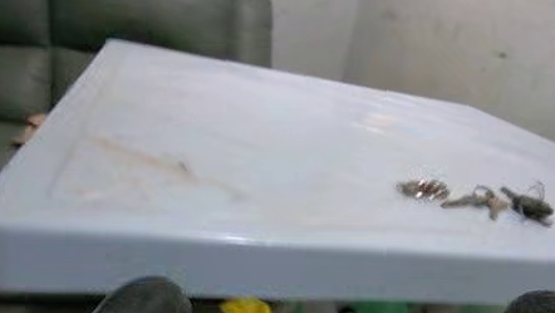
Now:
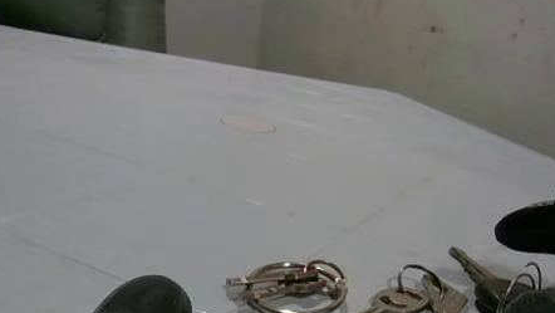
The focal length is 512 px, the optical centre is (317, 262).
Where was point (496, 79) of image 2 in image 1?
[550, 96]
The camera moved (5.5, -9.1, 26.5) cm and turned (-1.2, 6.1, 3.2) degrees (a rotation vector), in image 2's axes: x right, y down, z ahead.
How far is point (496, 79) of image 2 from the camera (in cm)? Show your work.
In image 1: (550, 96)
Lens distortion: small
With the camera's turn undone = (550, 96) rotated by (1.2, -6.1, -3.2) degrees = (479, 80)
Disparity in x = 479 - 496 = -17 px
Pixels from centre = 479 - 317 = 162 px
Depth = (focal length * move right - pixels from centre * move ahead) / disparity = (512 * 5.5 - 162 * 26.5) / (-17) = (2816 - 4293) / (-17) = -1477 / (-17) = 86.9 cm
